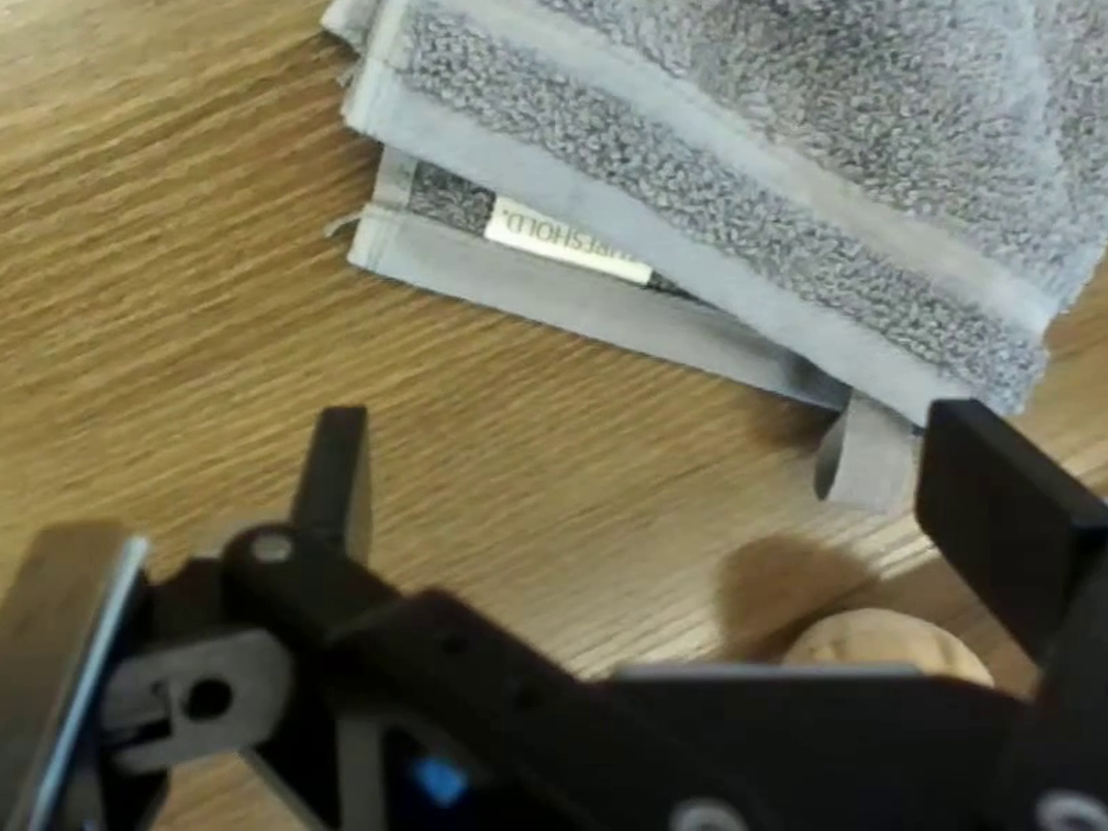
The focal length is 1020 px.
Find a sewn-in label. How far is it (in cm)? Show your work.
Location: (568, 235)
Edge pixels: (490, 216), (652, 276)
Size in pixels = sqrt((652 - 490)**2 + (276 - 216)**2) = 173 px
Actual size ~ 4.1 cm
Depth = focal length * actual size / size in pixels = 1020 * 4.1 / 173 = 24.2 cm
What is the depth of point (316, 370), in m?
0.237
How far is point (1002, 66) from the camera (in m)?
0.227
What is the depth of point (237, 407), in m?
0.236
